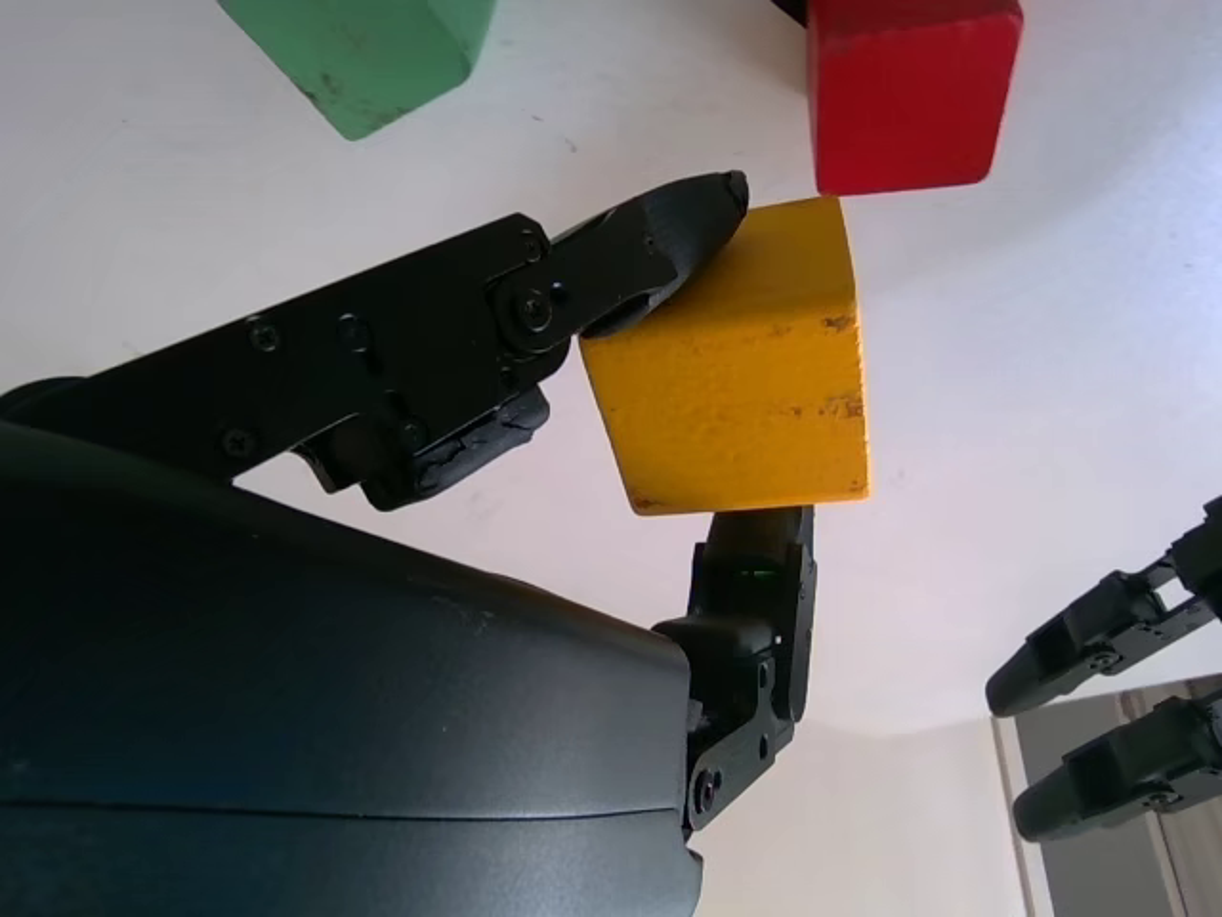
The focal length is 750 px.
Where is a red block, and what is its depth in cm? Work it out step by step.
Location: (909, 75)
Endpoints: (810, 97), (1005, 97)
Size in pixels = 1005 - 810 = 195 px
Physical size ~ 4.7 cm
Depth = focal length * physical size / size in pixels = 750 * 4.7 / 195 = 18.1 cm
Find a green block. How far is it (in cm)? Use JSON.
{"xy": [367, 58], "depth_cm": 18.9}
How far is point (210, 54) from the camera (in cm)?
24.5
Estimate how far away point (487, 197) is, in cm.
28.2
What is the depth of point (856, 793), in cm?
84.5
